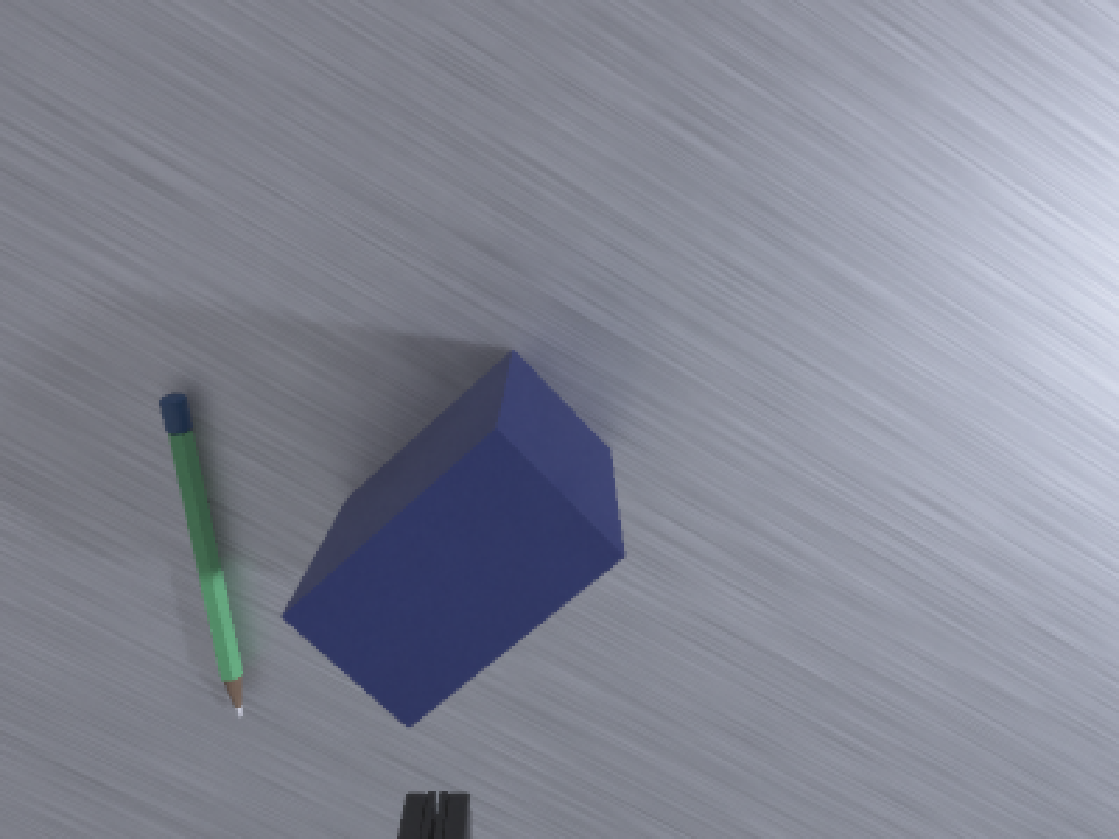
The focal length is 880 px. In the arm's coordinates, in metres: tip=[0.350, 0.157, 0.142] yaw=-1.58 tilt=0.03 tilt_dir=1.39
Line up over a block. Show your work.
Block: pixel (462, 543)
Going straight down, the gripper lands at: (483, 588)
Offset right in the picture ~ -0.004 m
Offset up in the picture ~ 0.011 m
Picture right, in the arm's axes = (cos(yaw), sin(yaw)) = (cos(-1.58), sin(-1.58)) = (-0.009, -1.000)
Picture up, in the arm's axes = (-sin(yaw), cos(yaw)) = (1.000, -0.009)
Move = offset right * picture right + offset up * picture up = -0.004 * (-0.009, -1.000) + 0.011 * (1.000, -0.009) = (0.011, 0.004) m
Target = tip + move = (0.350, 0.157) + (0.011, 0.004) = (0.361, 0.161) m
Length of the move = sqrt(0.011**2 + 0.004**2) = 0.012 m
Lined up before moving (within 0.02 m)? 0.012 < 0.02, so yes
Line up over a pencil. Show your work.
Pencil: pixel (202, 541)
Going straight down, the gripper lands at: (483, 588)
Offset right in the picture ~ -0.089 m
Offset up in the picture ~ -0.019 m, after correcting for the viewing angle (in raw pixels, the point is above the landing spot)
Picture right, in the arm's axes = (cos(yaw), sin(yaw)) = (cos(-1.58), sin(-1.58)) = (-0.009, -1.000)
Picture up, in the arm's axes = (-sin(yaw), cos(yaw)) = (1.000, -0.009)
Move = offset right * picture right + offset up * picture up = -0.089 * (-0.009, -1.000) + (-0.019) * (1.000, -0.009) = (-0.018, 0.089) m
Target = tip + move = (0.350, 0.157) + (-0.018, 0.089) = (0.332, 0.246) m
Length of the move = sqrt((-0.018)**2 + 0.089**2) = 0.091 m
Lined up before moving (within 0.02 m)? 0.091 >= 0.02, so no
